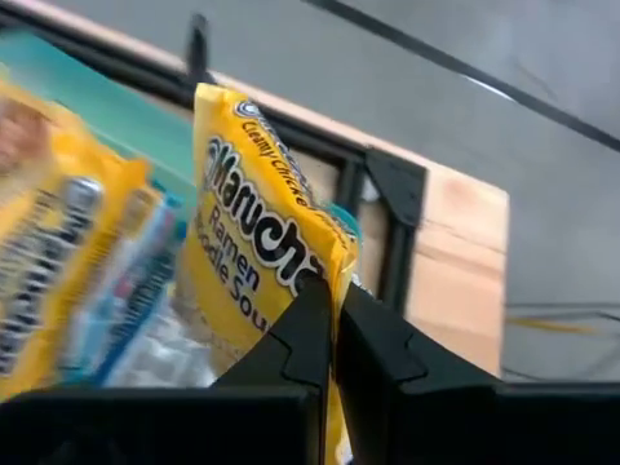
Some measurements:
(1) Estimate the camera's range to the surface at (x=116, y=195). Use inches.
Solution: 7.8 in
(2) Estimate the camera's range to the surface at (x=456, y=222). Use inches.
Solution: 15.9 in
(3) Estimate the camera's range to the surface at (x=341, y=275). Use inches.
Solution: 3.9 in
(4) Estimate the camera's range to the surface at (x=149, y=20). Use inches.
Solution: 51.5 in
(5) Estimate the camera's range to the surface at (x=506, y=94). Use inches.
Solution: 72.2 in
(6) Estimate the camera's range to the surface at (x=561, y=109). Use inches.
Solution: 76.2 in
